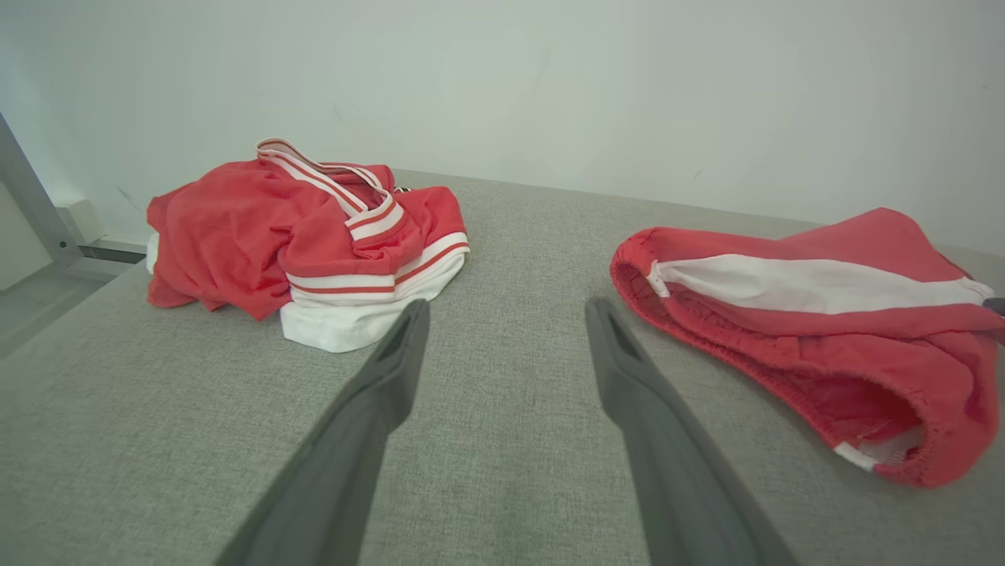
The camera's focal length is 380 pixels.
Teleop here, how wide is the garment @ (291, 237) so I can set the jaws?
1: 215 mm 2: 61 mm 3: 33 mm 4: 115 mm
1
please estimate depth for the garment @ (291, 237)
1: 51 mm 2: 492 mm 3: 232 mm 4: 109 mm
3
